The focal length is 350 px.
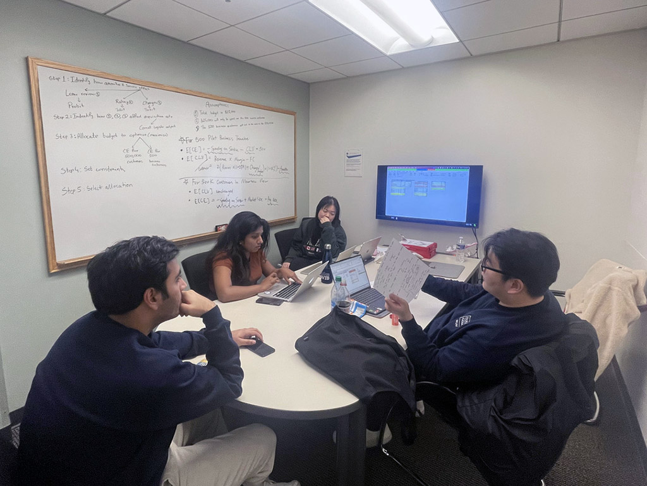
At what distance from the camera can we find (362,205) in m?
3.97

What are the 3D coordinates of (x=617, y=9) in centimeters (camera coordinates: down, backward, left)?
(-145, -220, -184)

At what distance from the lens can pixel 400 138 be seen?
3.63 m

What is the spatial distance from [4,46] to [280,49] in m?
1.82

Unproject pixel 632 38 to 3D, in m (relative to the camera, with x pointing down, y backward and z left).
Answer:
(-1.48, -2.55, -2.24)

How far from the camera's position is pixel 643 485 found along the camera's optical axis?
1636 mm

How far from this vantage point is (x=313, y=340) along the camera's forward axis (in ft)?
4.39

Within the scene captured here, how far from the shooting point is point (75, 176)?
2266 millimetres

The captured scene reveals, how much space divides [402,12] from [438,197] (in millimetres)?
1555

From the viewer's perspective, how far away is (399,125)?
3.62 meters

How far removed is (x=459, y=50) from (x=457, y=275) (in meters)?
1.90

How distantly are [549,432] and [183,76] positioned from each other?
3182mm

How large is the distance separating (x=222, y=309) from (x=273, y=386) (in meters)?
0.75

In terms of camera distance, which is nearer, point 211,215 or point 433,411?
point 433,411

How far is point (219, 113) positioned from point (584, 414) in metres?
3.18

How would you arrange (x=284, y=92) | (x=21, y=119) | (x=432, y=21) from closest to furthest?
(x=21, y=119) < (x=432, y=21) < (x=284, y=92)

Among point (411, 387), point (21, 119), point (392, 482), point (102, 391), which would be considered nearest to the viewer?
point (102, 391)

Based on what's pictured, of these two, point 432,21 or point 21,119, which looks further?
point 432,21

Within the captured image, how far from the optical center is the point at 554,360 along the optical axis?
108cm

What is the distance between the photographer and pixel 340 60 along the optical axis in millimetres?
3242

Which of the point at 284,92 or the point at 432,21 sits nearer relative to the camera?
the point at 432,21

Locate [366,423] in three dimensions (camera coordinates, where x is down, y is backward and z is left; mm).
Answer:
(638, -1248, -153)

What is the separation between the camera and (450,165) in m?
3.29
